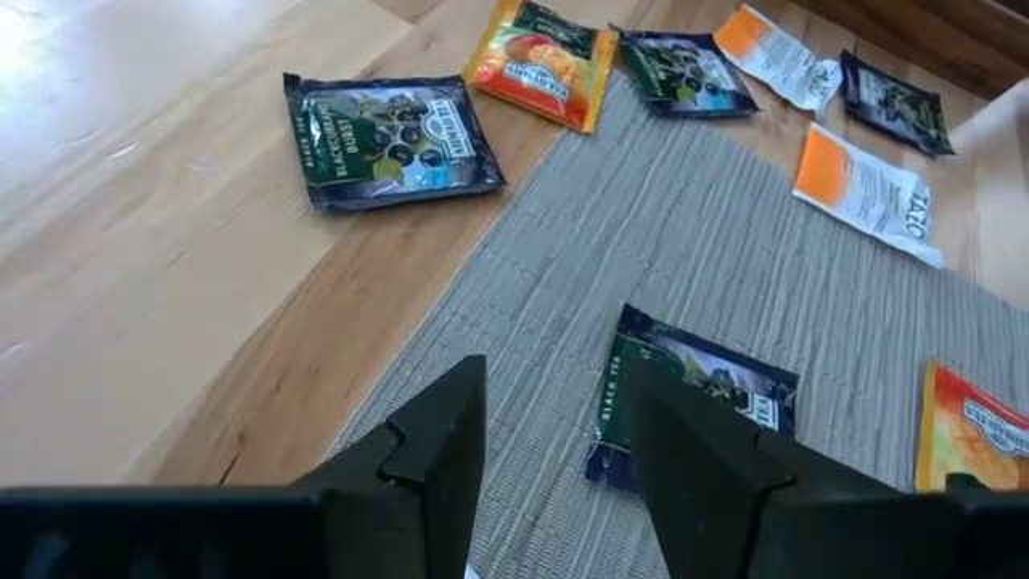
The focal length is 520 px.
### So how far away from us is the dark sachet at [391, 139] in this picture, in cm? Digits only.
20.3

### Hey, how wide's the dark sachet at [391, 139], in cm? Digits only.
7.2

